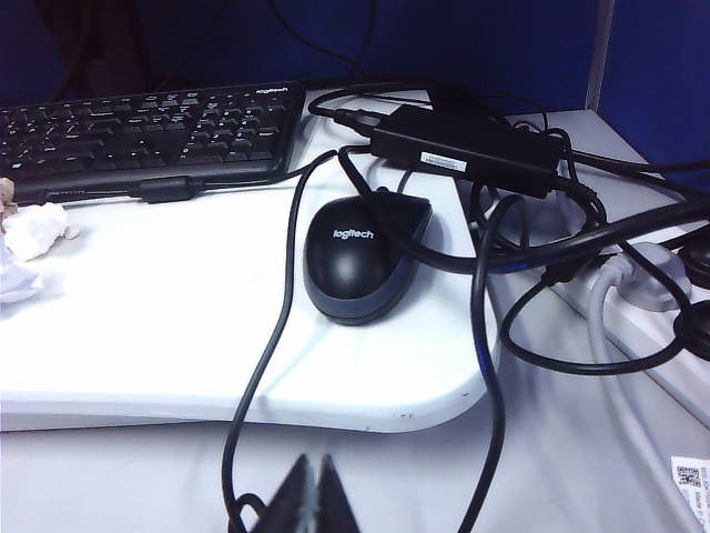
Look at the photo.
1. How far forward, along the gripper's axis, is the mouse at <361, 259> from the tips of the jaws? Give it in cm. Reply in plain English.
Depth-wise, along the approach, the mouse at <361, 259> lies in front of the fingers by 13.8 cm.
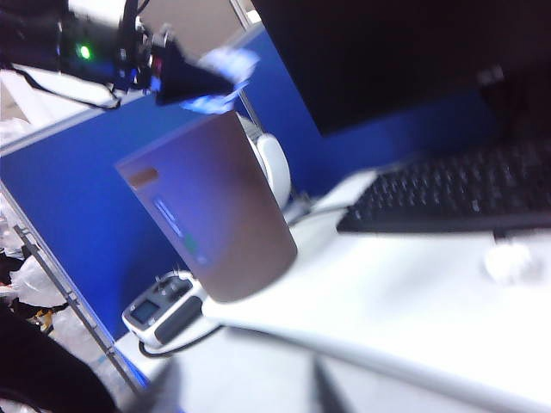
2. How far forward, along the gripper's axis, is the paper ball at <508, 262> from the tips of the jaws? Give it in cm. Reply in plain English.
Depth-wise, along the approach, the paper ball at <508, 262> lies in front of the fingers by 21.4 cm.
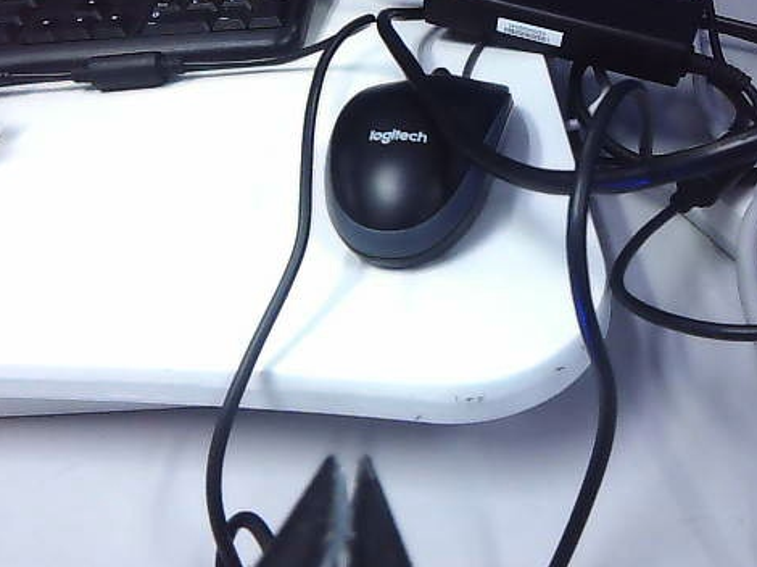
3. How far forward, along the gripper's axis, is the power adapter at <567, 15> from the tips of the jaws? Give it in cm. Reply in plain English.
Depth-wise, along the approach, the power adapter at <567, 15> lies in front of the fingers by 27.9 cm.
